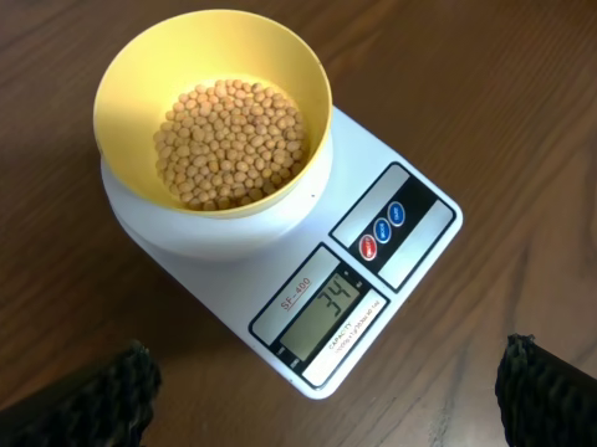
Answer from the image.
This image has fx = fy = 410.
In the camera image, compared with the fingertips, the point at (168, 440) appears lower.
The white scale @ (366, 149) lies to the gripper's right.
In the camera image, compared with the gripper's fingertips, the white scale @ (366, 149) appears higher.
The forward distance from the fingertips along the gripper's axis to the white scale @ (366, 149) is 191mm.
